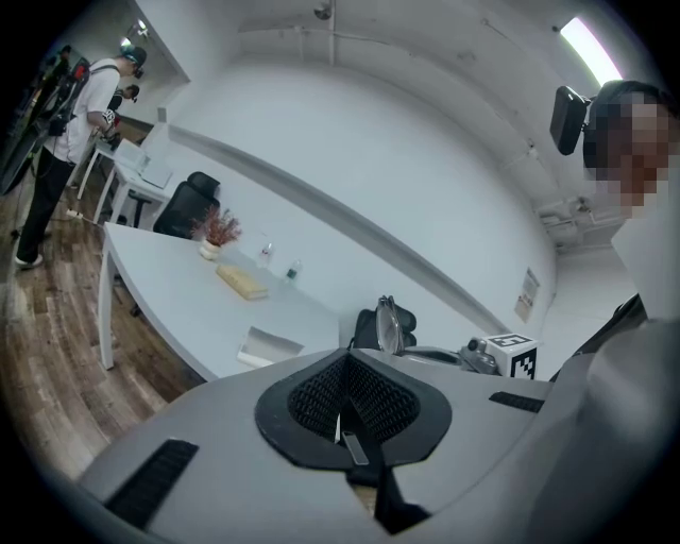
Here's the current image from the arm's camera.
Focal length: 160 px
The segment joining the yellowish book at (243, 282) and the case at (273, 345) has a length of 362 millimetres.
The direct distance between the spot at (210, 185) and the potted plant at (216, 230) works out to 949 millimetres.
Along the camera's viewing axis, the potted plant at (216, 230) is 629 millimetres out.
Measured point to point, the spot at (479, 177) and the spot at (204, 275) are 2221 millimetres apart.
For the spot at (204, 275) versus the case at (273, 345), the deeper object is the spot at (204, 275).
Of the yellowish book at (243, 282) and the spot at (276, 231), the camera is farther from the spot at (276, 231).
